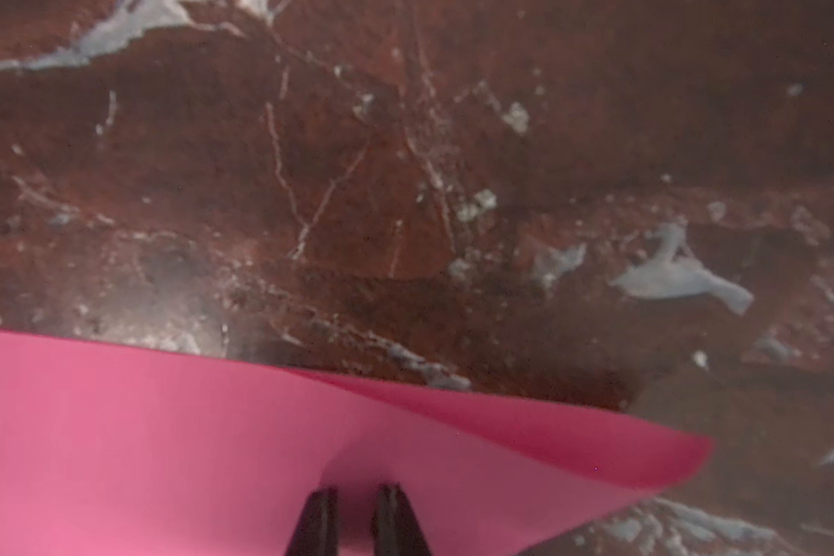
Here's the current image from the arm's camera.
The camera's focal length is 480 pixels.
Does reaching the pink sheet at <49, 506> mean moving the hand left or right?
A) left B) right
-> A
